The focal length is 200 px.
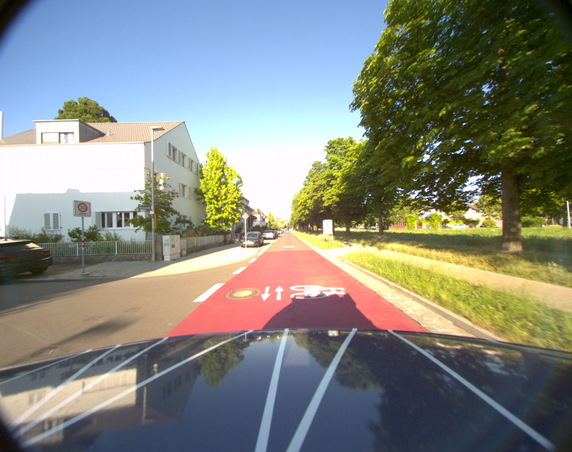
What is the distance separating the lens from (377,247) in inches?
571

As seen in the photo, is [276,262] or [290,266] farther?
[276,262]

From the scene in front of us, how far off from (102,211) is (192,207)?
735 centimetres

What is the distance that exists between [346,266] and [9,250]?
1324 centimetres

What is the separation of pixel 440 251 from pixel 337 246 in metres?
6.85

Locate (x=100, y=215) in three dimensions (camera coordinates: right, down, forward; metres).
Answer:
(-12.56, -0.85, 13.52)

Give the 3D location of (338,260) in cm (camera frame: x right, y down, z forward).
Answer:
(272, 168, 1059)

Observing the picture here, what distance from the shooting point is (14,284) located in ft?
25.3

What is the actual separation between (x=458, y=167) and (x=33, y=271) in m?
19.0

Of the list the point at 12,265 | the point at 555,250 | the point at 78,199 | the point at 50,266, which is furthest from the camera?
the point at 78,199

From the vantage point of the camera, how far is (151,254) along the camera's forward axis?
11665 mm

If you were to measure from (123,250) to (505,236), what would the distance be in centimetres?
1746

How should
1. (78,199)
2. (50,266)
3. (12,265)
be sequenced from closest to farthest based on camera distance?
(12,265)
(50,266)
(78,199)

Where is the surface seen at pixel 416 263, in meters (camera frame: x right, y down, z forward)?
(5.62, 1.54, 8.75)

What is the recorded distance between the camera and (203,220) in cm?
2223

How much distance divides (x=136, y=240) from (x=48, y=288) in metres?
6.51

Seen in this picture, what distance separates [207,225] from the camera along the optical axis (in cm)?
2124

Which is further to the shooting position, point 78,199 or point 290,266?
point 78,199

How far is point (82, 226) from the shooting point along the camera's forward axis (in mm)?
13452

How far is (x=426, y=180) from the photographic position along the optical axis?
1052 cm

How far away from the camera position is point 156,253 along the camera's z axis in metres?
10.8

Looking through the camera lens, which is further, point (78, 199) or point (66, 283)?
point (78, 199)

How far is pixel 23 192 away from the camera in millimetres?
13442
